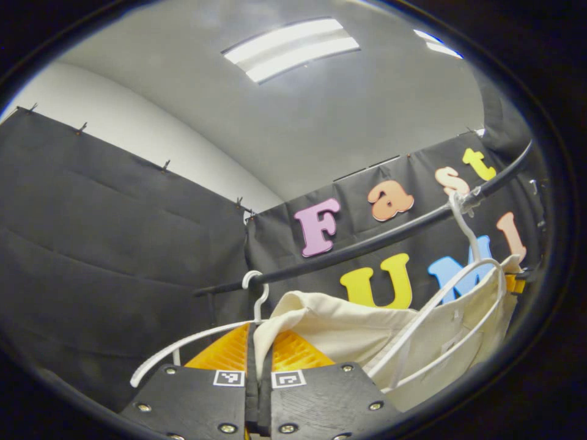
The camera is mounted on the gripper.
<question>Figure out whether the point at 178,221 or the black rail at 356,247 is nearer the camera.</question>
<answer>The black rail at 356,247.</answer>
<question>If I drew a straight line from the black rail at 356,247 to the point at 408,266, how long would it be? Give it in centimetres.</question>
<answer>65.8cm.</answer>
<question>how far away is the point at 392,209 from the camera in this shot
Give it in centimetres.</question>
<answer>92.7cm.</answer>
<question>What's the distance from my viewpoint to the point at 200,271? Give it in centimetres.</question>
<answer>84.2cm.</answer>
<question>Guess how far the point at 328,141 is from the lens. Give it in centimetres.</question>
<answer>227.0cm.</answer>
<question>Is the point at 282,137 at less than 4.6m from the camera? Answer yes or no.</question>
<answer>Yes.</answer>
